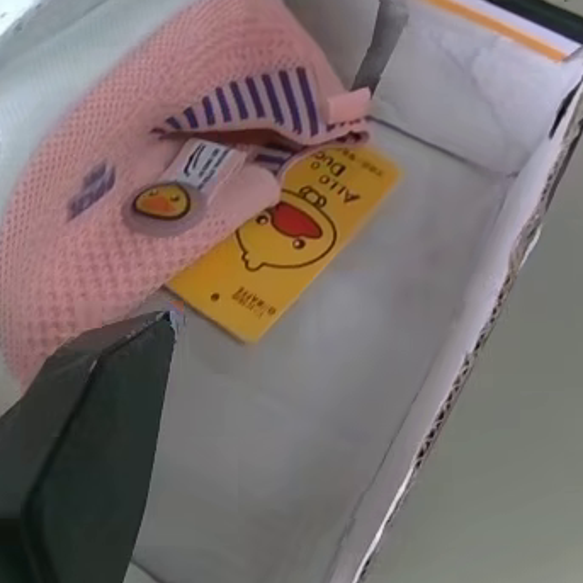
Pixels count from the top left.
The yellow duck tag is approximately 2.6 centimeters in width.
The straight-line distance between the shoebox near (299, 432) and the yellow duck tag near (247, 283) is 4.8 centimeters.
